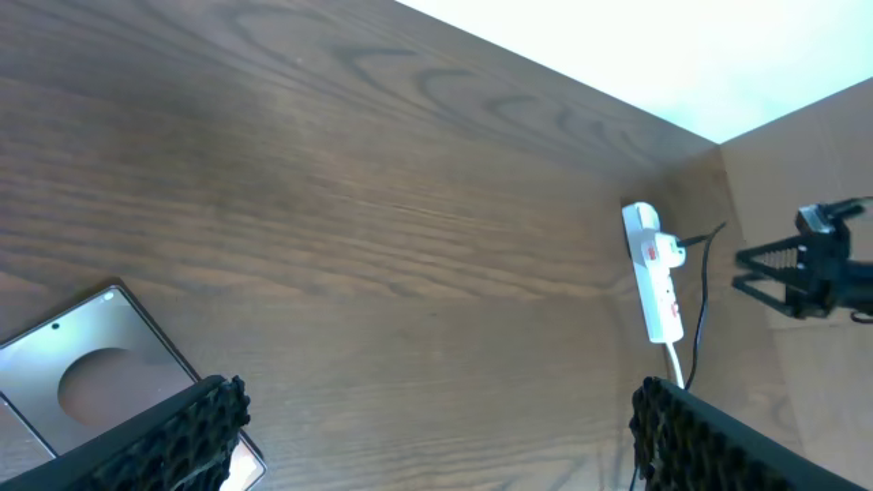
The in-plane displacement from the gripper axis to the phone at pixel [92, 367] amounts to 21.3 cm to the left and 11.4 cm down.
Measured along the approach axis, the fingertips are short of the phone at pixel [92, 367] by 13.7 cm.
